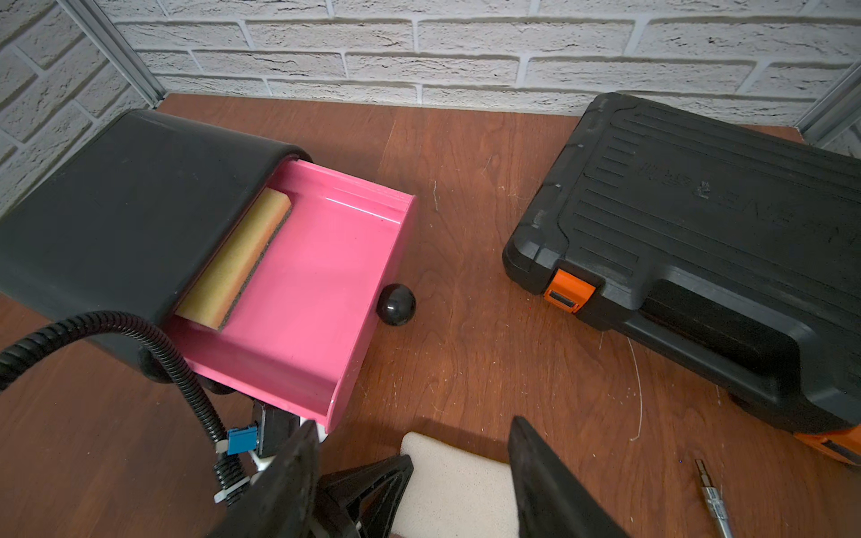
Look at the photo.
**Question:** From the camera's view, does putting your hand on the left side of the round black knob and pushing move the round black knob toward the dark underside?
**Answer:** No

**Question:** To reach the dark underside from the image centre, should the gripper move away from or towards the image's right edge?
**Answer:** Away from

